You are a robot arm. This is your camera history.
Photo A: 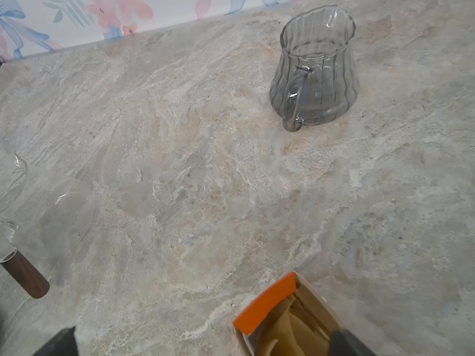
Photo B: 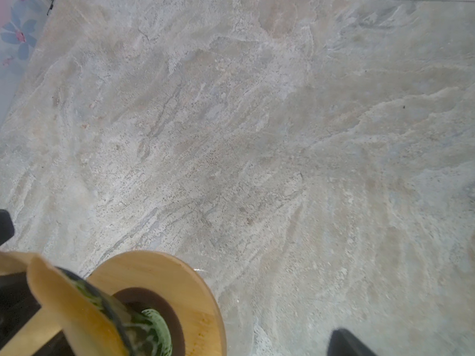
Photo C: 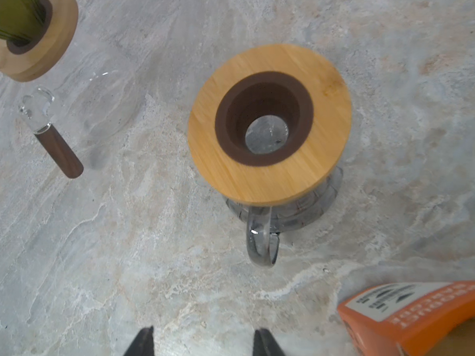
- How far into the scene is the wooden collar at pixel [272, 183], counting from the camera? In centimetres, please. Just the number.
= 15.5
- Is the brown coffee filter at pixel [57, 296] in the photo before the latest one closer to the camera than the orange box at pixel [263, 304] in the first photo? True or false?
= true
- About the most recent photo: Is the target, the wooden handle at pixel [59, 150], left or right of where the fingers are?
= left
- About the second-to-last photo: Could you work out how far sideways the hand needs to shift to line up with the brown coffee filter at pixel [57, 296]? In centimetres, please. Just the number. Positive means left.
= 4.3
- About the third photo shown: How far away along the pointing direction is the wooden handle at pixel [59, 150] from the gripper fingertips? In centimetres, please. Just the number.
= 21.7
